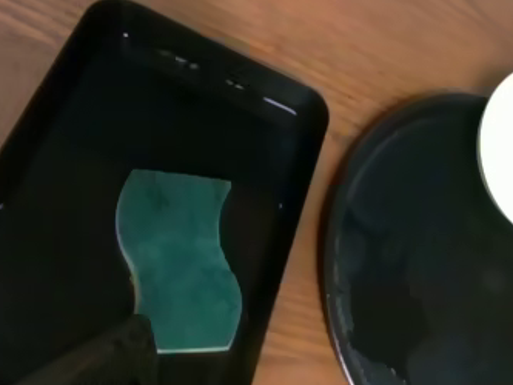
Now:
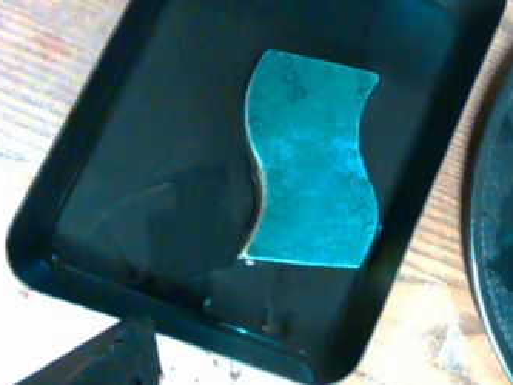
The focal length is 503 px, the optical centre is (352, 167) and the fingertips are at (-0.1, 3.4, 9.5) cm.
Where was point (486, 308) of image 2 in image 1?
[353, 378]
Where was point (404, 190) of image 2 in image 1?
[265, 277]
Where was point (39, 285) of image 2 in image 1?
out of view
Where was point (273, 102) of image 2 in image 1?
[140, 213]
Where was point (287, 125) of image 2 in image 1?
[154, 231]
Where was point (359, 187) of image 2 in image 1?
[223, 277]
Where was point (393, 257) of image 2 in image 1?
[258, 335]
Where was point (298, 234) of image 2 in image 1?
[168, 325]
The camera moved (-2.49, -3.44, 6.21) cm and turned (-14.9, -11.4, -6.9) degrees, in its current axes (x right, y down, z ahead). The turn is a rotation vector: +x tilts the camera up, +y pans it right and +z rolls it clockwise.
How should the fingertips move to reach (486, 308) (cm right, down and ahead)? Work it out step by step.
Match in image 1: (353, 378)
Lens distortion: small
Without the rotation = (353, 378) rotated by (14.9, 11.4, 6.9) degrees = (435, 243)
Parallax in y = 243 - 308 = -65 px
Pixels from centre = 243 - 167 = 76 px
Depth = (focal length * move down - pixels from centre * move ahead) / parallax = (503 * (-3.44) - 76 * 6.21) / (-65) = (-1730.32 - 471.96) / (-65) = -2202.28 / (-65) = 33.9 cm
Right of the camera = (x - centre x) * depth / focal length = (486 - 352) * 33.9 / 503 = 9.0 cm
Down from the camera = (y - centre y) * depth / focal length = (308 - 167) * 33.9 / 503 = 9.5 cm
From the fingertips = (right, down, depth) - fingertips = (9.0, 9.5, 33.9) - (-0.1, 3.4, 9.5) = (9.1, 6.1, 24.4) cm
Would closing now pinch that exact spot? no
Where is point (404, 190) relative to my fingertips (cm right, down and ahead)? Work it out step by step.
Match in image 1: (265, 277)
Lens distortion: small
Without the rotation = (265, 277) rotated by (14.9, 11.4, 6.9) degrees = (363, 139)
Parallax in y = 139 - 190 = -51 px
Pixels from centre = 139 - 167 = -28 px
Depth = (focal length * move down - pixels from centre * move ahead) / parallax = (503 * (-3.44) - (-28) * 6.21) / (-51) = (-1730.32 - (-173.88)) / (-51) = -1556.44 / (-51) = 30.5 cm
Right of the camera = (x - centre x) * depth / focal length = (404 - 352) * 30.5 / 503 = 3.2 cm
Down from the camera = (y - centre y) * depth / focal length = (190 - 167) * 30.5 / 503 = 1.4 cm
From the fingertips = (right, down, depth) - fingertips = (3.2, 1.4, 30.5) - (-0.1, 3.4, 9.5) = (3.3, -2.0, 21.0) cm
Would closing now pinch that exact spot? no
